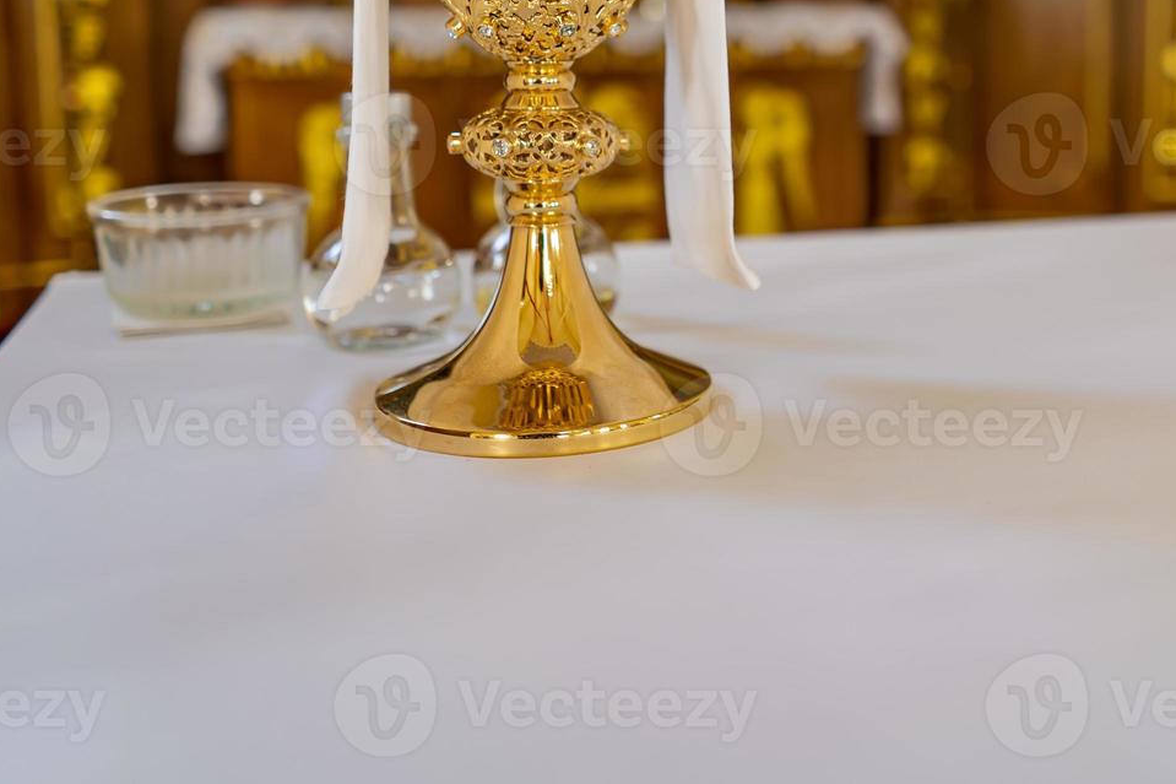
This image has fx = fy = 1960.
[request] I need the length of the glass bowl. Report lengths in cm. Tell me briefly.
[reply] around 9.0 cm
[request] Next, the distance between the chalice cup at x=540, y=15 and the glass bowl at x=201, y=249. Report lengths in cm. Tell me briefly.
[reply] About 23.8 cm apart.
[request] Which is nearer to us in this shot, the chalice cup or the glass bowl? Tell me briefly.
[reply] Looks like the chalice cup.
